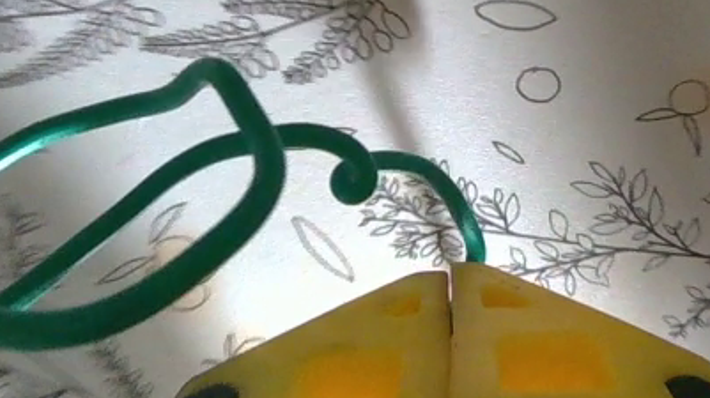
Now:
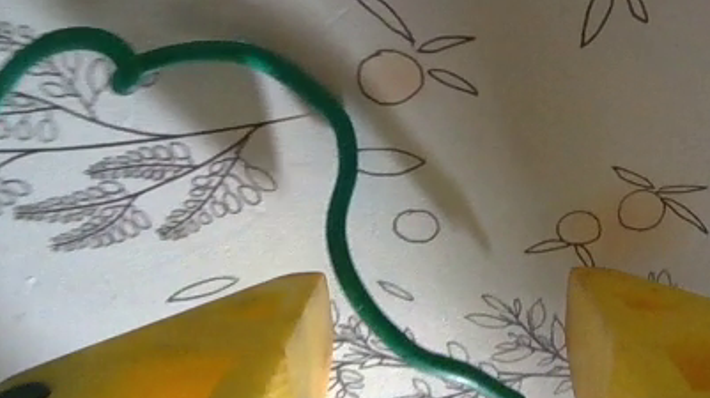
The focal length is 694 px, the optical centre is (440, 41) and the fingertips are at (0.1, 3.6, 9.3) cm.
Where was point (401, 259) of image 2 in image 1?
[518, 119]
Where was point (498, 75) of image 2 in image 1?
out of view
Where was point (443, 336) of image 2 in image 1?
[547, 204]
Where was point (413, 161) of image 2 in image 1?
[545, 17]
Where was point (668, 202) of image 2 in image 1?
out of view
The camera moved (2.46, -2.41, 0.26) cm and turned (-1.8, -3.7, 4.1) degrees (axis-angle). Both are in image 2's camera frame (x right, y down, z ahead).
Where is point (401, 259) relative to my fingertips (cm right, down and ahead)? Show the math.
Same point in image 1: (518, 119)
Lens distortion: small
Without the rotation = (518, 119) rotated by (1.8, 3.7, -4.1) degrees = (568, 90)
Parallax in y = 90 - 259 = -169 px
Pixels from centre = 90 - 41 = 49 px
Depth = (focal length × move down - pixels from centre × move ahead) / parallax = (694 × (-2.41) - 49 × 0.26) / (-169) = (-1672.54 - 12.74) / (-169) = -1685.28 / (-169) = 10.0 cm
Right of the camera = (x - centre x) × depth / focal length = (401 - 440) × 10.0 / 694 = -0.6 cm
Down from the camera = (y - centre y) × depth / focal length = (259 - 41) × 10.0 / 694 = 3.1 cm
From the fingertips = (right, down, depth) - fingertips = (-0.6, 3.1, 10.0) - (0.1, 3.6, 9.3) = (-0.7, -0.5, 0.7) cm
Between the fingers? maybe
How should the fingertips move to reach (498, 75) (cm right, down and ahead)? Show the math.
Same point in image 1: out of view, so can't triangulate
Estimated depth ≈ 9.1 cm
Right of the camera = (x - centre x) × depth / focal length = (498 - 440) × 9.1 / 694 = 0.8 cm
Down from the camera = (y - centre y) × depth / focal length = (75 - 41) × 9.1 / 694 = 0.4 cm
From the fingertips = (right, down, depth) - fingertips = (0.8, 0.4, 9.1) - (0.1, 3.6, 9.3) = (0.7, -3.2, -0.2) cm
Between the fingers? no
